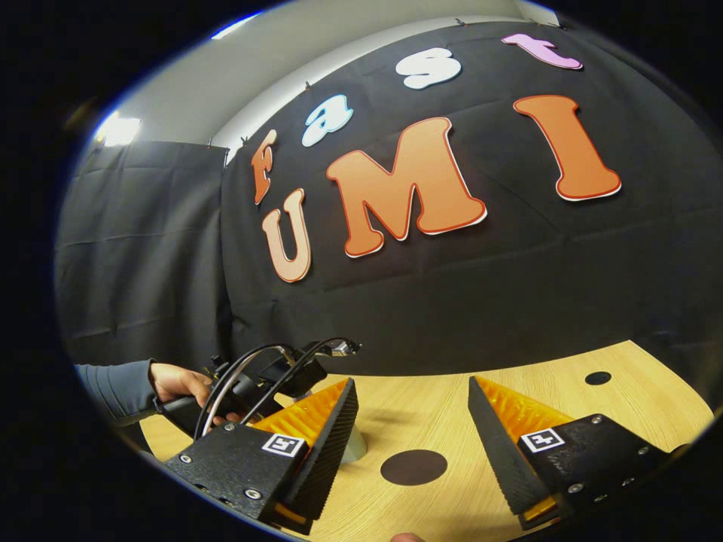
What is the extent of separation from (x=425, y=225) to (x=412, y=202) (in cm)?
6.7

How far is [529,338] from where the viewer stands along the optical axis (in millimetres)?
391

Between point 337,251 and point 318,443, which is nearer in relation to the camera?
point 318,443

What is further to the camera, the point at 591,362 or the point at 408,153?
the point at 408,153

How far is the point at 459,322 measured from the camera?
1.579 feet

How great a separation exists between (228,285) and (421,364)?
97.5 cm

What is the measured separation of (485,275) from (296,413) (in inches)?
17.30

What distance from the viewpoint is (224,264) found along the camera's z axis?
1063 mm

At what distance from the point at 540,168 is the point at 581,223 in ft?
0.47

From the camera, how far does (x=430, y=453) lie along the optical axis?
0.25 meters

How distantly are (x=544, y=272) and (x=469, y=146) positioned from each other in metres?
0.33

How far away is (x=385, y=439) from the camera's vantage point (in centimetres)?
32.1

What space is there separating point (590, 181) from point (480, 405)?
1.580 feet

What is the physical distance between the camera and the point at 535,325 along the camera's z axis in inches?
15.03

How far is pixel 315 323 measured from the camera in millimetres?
770

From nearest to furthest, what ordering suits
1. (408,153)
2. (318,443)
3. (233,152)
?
(318,443), (408,153), (233,152)

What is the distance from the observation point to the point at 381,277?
1.913 ft

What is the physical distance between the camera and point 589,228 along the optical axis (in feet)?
0.94

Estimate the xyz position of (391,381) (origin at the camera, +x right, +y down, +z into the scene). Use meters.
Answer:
(0.069, 0.337, 0.589)

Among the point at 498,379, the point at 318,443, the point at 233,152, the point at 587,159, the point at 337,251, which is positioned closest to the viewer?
the point at 318,443

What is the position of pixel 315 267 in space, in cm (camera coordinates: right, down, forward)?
(-14.2, -1.2, 73.1)

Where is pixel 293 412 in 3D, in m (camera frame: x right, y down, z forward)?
(-0.040, 0.081, 0.103)

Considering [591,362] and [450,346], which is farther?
[450,346]
